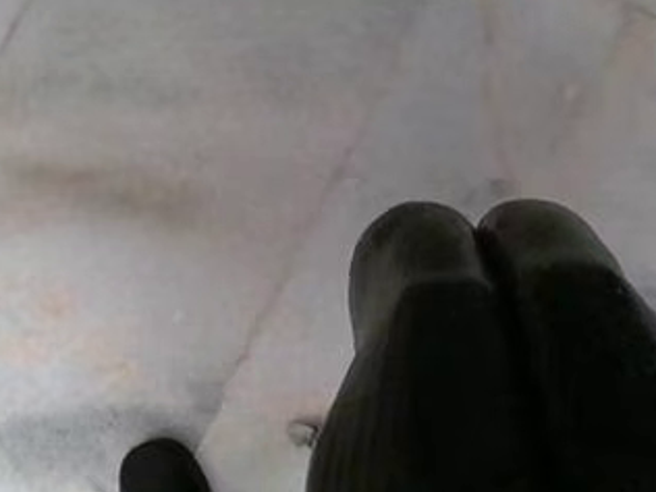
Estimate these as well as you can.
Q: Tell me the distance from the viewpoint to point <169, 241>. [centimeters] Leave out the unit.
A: 69.6
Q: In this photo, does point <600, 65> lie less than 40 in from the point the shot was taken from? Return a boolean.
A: true
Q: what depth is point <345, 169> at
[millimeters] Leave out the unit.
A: 672
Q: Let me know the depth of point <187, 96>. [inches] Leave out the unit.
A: 27.7
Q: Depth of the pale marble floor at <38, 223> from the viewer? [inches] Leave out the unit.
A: 28.4
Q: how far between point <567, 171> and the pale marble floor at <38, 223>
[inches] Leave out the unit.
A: 17.2
